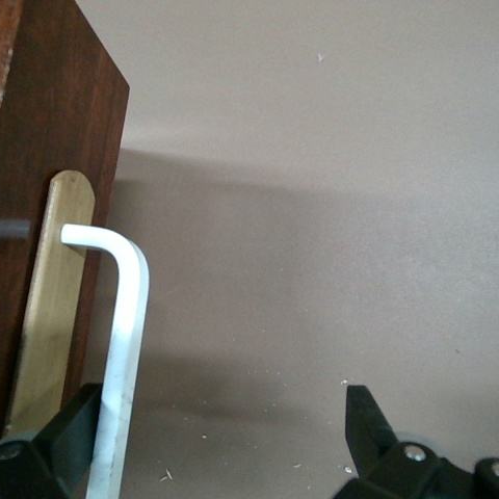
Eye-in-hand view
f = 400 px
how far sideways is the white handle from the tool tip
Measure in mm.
Probably 39 mm to the left.
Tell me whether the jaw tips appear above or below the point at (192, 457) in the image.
The jaw tips appear above the point at (192, 457) in the image.
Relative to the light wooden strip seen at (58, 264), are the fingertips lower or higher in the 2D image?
The fingertips are lower in the 2D image.
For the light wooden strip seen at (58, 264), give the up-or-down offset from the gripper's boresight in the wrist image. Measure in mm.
A correction of 59 mm up.
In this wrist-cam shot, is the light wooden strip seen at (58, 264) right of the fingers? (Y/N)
N
